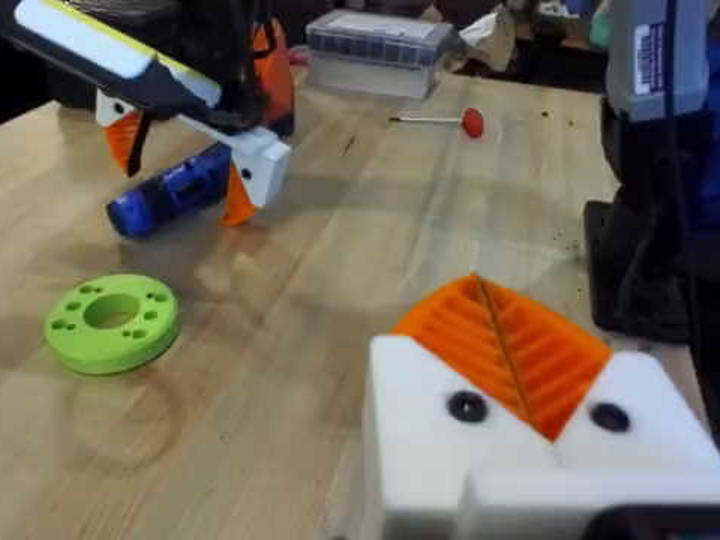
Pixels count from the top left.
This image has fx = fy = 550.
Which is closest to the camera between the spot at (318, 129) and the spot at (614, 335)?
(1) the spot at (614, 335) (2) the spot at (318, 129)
1
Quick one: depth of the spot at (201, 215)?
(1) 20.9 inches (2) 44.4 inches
1
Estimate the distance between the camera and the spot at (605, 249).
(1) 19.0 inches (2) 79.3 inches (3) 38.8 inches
1
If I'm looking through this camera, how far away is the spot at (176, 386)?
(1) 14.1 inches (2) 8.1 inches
1
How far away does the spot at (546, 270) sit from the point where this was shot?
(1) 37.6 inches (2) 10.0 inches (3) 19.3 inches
3
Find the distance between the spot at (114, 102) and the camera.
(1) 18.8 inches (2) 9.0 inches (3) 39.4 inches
1
